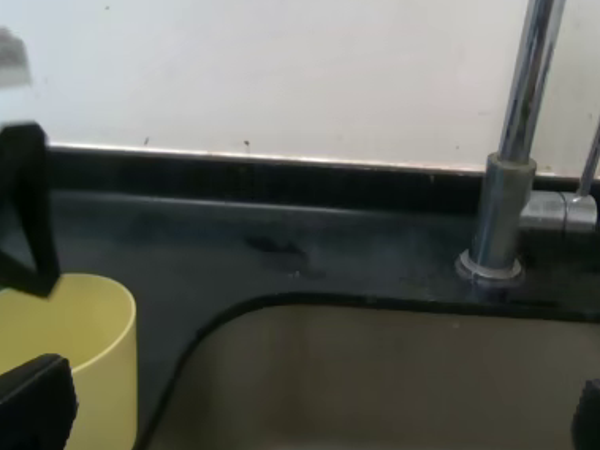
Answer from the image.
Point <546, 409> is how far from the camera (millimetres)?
420
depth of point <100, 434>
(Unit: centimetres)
24.1
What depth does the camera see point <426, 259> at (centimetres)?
43.9
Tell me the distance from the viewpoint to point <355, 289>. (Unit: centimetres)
40.1
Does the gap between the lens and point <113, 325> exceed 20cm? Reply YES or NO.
YES
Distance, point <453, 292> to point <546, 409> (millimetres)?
133
